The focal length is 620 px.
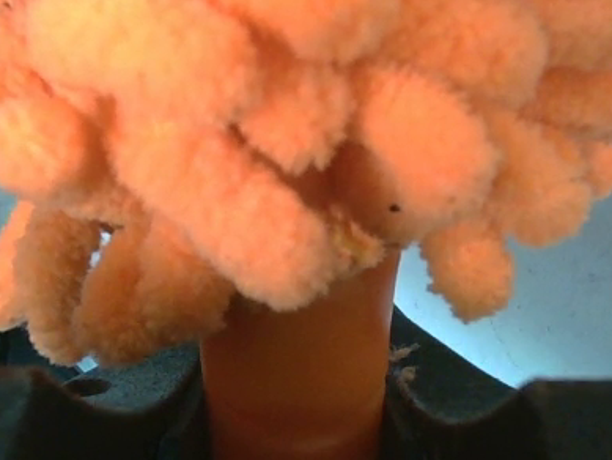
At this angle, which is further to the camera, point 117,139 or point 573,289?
point 573,289

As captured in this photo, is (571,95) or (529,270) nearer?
(571,95)

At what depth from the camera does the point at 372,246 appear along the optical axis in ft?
0.203

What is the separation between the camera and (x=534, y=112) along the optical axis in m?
0.061

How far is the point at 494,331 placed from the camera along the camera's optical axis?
10.63 inches

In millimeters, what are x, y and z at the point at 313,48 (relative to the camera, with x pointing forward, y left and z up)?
(49, -1, 14)

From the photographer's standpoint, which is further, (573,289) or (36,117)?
(573,289)

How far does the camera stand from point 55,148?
0.052 metres

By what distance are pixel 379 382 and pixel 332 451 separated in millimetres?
10

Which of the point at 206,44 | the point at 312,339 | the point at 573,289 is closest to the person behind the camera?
the point at 206,44

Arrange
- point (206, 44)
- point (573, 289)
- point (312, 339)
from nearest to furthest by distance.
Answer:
1. point (206, 44)
2. point (312, 339)
3. point (573, 289)

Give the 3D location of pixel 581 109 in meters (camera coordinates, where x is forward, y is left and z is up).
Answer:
(0.061, -0.027, 0.012)

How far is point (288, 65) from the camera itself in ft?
0.167

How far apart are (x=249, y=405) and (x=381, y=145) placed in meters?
0.038

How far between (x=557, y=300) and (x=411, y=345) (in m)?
0.197

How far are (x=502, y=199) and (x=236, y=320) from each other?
3.2cm

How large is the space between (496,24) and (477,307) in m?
0.032

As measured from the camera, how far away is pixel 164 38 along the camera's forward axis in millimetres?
47

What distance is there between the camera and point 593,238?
266 mm

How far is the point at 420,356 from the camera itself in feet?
0.295

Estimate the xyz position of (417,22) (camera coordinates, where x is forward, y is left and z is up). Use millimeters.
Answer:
(52, -9, 17)

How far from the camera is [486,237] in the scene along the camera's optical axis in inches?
2.61
